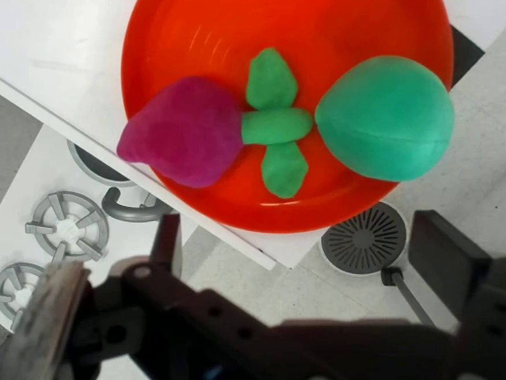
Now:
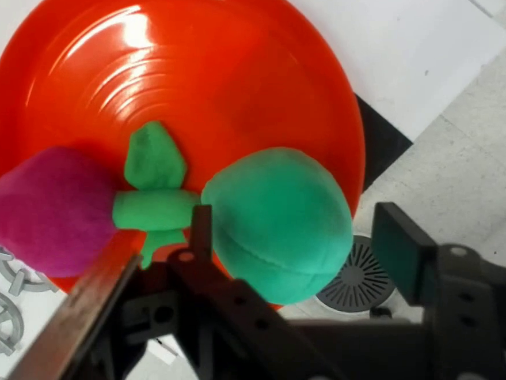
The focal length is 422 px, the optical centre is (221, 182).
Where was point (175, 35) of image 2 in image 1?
out of view
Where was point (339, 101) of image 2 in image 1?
[430, 12]
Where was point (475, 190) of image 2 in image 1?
[476, 148]
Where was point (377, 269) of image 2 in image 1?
[387, 230]
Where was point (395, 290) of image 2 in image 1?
[405, 248]
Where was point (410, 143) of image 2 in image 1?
[483, 55]
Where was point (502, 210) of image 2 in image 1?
[502, 166]
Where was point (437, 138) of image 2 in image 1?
hidden
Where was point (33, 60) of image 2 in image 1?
[161, 1]
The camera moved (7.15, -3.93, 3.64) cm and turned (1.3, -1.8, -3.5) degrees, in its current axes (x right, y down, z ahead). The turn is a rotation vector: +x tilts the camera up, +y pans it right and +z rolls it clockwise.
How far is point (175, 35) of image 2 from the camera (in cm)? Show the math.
Same point in image 1: out of view, so can't triangulate
Depth ≈ 19.8 cm
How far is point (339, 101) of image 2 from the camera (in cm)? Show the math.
Same point in image 1: (430, 12)
Lens distortion: small
With the camera's turn undone = (430, 12) rotated by (-1.3, 1.8, 3.5) degrees = (455, 34)
Parallax in x = 455 − 339 = 116 px
Pixels from centre = 455 − 221 = 234 px
Depth = (focal length × move right − pixels from centre × move ahead) / parallax = (422 × 7.15 − 234 × 3.64) / 116 = (3017.3 − 851.76) / 116 = 2165.54 / 116 = 18.7 cm
